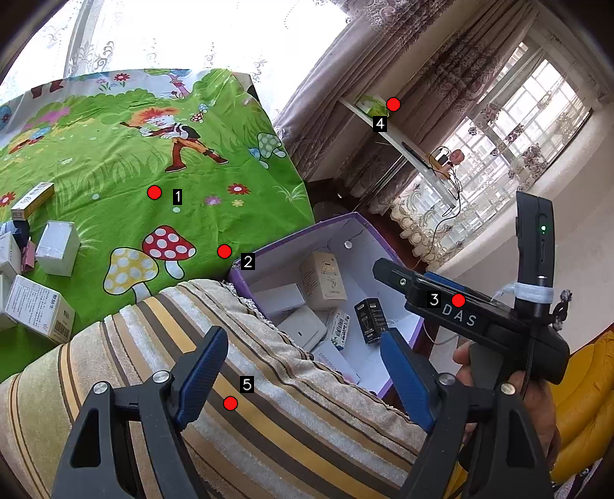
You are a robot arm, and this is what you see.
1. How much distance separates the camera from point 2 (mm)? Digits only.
273
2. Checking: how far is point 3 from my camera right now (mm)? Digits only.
110
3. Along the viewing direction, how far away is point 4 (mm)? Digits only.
1211
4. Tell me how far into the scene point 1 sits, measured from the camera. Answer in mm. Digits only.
260
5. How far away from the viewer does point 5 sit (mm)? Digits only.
110
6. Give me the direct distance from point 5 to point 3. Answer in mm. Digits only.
138
